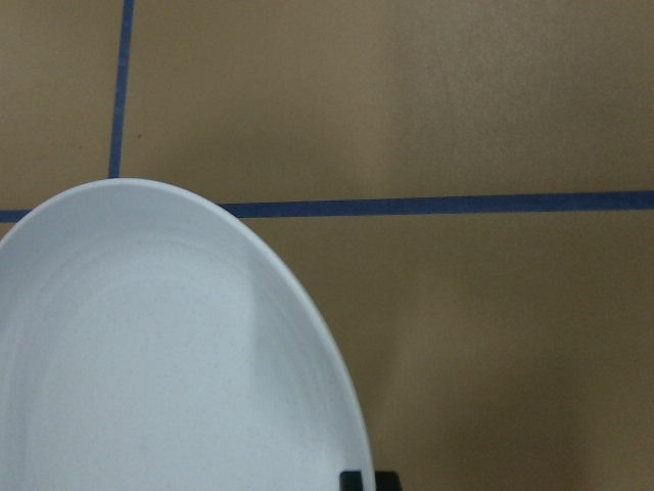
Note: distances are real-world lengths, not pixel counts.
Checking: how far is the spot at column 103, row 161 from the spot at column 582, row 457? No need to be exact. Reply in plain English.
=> The spot at column 103, row 161 and the spot at column 582, row 457 sit about 37 cm from each other.
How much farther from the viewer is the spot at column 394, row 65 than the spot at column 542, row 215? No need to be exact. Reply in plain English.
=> Relative to the spot at column 542, row 215, the spot at column 394, row 65 is further back by 4 cm.
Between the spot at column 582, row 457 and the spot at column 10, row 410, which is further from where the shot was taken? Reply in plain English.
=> In this photo, of the spot at column 10, row 410 and the spot at column 582, row 457, the more distant one is the spot at column 582, row 457.
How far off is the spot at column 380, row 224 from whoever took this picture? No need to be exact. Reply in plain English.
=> The spot at column 380, row 224 sits 30 cm from the camera.
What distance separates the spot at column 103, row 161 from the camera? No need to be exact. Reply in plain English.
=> The spot at column 103, row 161 sits 37 cm from the camera.
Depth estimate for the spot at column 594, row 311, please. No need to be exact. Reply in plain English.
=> The depth of the spot at column 594, row 311 is 25 cm.
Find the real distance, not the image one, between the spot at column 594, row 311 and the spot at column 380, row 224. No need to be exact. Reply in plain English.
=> Measured point to point, the spot at column 594, row 311 and the spot at column 380, row 224 are 13 cm apart.
